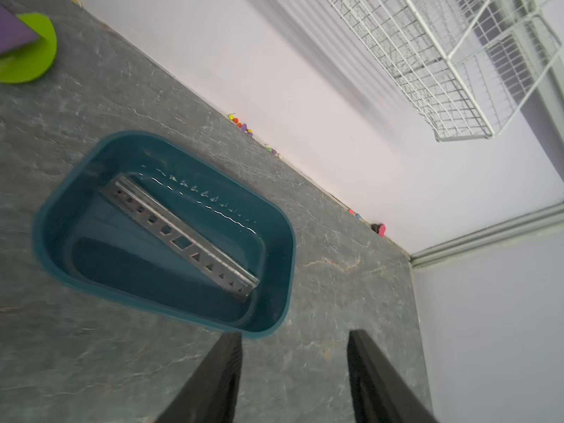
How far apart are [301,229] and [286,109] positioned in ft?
0.706

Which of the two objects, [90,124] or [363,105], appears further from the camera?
[363,105]

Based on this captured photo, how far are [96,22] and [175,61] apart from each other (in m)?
0.111

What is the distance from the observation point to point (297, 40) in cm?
36.8

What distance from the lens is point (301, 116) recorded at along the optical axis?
0.457m

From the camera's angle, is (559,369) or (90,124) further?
(559,369)

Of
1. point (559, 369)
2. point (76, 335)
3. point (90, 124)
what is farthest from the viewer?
point (559, 369)

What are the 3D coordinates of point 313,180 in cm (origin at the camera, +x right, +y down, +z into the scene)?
(7.6, -6.9, 56.1)

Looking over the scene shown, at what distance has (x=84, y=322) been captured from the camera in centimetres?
22.5

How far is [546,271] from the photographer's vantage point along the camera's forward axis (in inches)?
18.73

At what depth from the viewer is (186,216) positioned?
1.042ft

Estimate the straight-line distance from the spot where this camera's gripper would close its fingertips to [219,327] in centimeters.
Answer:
16.0

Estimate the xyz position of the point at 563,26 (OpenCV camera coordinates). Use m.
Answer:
(0.379, -0.234, 0.303)

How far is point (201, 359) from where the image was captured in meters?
0.267

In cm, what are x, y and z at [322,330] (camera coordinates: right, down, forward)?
(6.7, 18.0, 38.4)

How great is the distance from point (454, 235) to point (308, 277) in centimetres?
47.4

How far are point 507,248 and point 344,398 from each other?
1.687 ft

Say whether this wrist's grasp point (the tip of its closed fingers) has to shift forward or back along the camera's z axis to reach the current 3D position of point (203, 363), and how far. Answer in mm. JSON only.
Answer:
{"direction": "back", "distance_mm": 18}

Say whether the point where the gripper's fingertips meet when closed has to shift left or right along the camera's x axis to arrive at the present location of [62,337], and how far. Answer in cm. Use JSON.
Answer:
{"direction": "left", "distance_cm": 19.4}

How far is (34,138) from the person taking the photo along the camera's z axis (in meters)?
0.258

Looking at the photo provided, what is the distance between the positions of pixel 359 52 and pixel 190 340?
44.3 cm

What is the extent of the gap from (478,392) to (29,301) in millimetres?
701

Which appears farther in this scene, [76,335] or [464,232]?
[464,232]

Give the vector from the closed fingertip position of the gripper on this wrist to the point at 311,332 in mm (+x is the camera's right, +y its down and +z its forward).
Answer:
(43, 126, 273)

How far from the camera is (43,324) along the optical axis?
0.210 m

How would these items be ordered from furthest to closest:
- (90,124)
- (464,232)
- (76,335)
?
(464,232) → (90,124) → (76,335)

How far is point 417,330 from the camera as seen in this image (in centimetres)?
54.8
